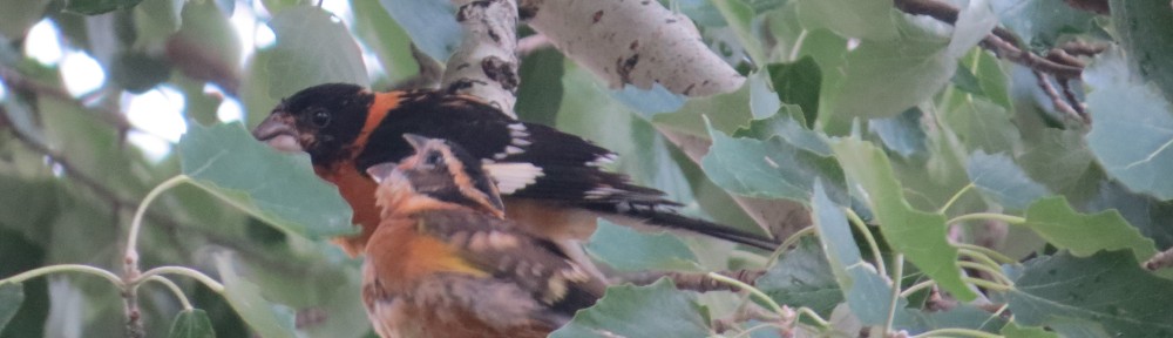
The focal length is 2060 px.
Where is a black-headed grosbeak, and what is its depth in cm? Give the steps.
Location: (496, 143)
Opposite edges: (271, 115), (774, 242)
Size in the image = √((774 - 271)² + (242 - 115)²) = 519 px
Real size ≈ 19.2 cm
Depth = focal length × real size / size in the image = 2060 × 19.2 / 519 = 76.2 cm
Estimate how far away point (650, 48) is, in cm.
77.6
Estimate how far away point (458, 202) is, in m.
0.599
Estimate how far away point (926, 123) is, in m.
0.868
